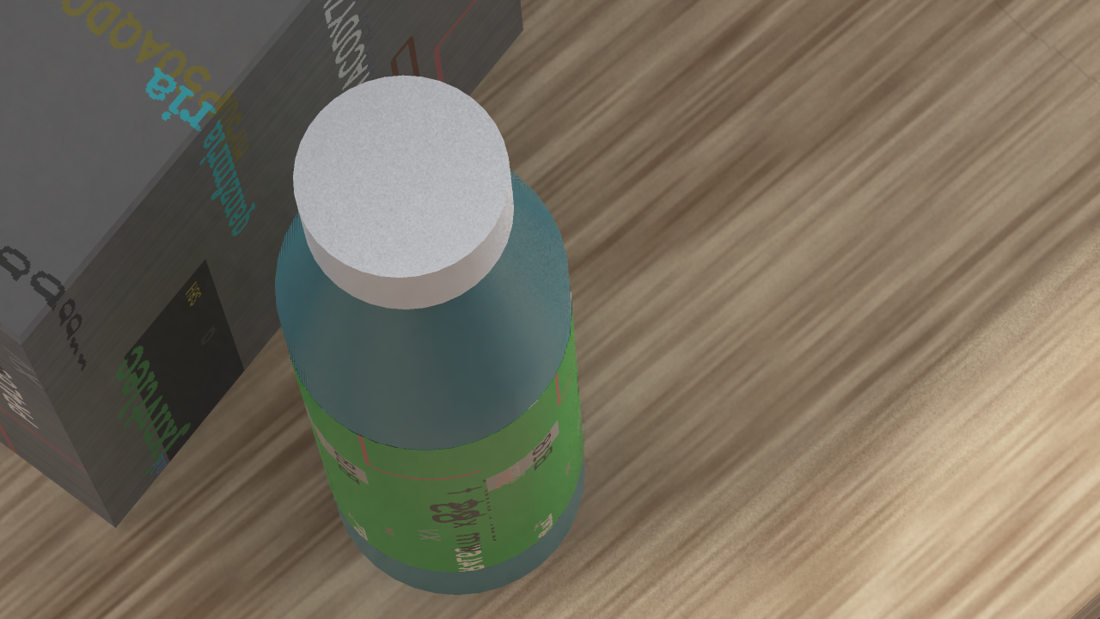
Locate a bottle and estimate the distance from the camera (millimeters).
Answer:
[432, 338], 526 millimeters

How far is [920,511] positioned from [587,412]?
0.060 m

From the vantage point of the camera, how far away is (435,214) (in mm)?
507

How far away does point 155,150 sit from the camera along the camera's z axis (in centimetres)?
55.6

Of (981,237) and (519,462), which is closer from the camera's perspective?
(519,462)

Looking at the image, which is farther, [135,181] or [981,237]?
[981,237]

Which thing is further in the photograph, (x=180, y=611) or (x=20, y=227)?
(x=180, y=611)

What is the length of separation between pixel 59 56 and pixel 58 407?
5.6 cm

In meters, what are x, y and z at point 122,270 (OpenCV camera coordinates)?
(-0.065, -0.006, 0.565)

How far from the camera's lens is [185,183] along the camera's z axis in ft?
1.855

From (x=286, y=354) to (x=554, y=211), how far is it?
54 millimetres

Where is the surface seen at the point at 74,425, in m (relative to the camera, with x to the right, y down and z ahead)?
(-0.076, 0.018, 0.589)

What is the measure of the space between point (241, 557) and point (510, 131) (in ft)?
0.299

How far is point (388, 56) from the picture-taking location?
2.007ft

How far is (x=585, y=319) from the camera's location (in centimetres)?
65.0

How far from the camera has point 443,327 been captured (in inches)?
20.67

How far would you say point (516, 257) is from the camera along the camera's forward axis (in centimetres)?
52.9

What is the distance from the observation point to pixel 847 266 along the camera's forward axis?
2.137 ft
